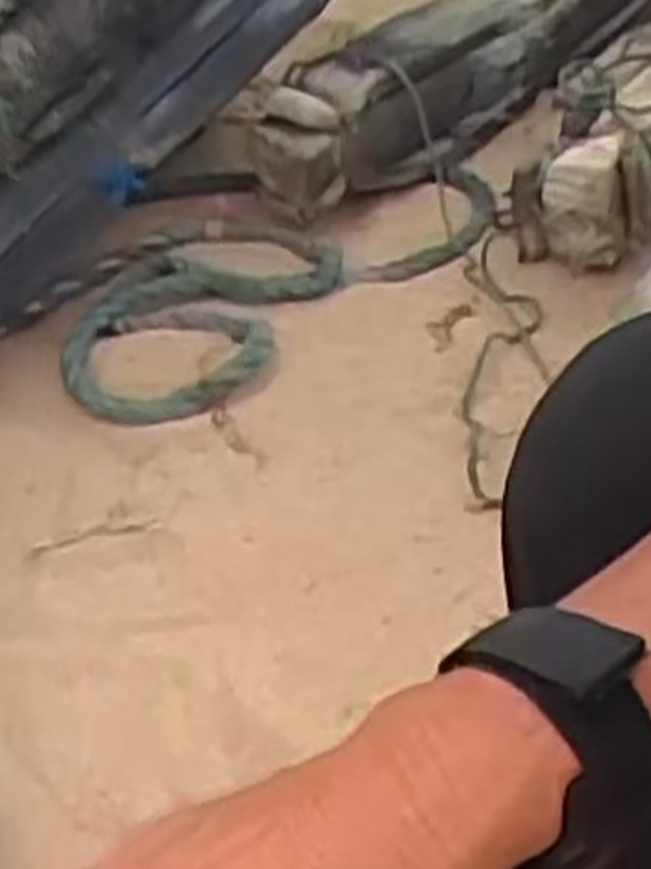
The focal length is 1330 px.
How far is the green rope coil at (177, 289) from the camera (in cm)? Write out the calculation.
Edge pixels: (275, 229), (101, 420)
Real size ≈ 23.0 cm
Apparent size = √((275 - 101)² + (420 - 229)²) = 258 px
Depth = focal length · real size / apparent size = 1330 · 23.0 / 258 = 118.6 cm
